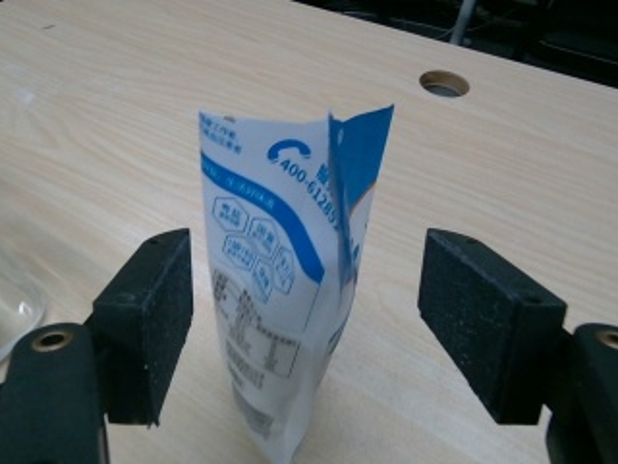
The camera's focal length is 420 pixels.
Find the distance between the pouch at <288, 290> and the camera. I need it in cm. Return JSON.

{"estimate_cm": 11.4}

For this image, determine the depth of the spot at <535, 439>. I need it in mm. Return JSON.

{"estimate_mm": 227}

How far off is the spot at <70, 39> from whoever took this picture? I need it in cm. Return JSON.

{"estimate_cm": 45.5}

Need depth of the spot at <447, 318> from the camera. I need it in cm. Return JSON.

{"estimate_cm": 9.5}

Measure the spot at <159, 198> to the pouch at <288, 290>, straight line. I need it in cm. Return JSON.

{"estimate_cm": 23.0}

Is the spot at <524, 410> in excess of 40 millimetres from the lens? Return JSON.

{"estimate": true}

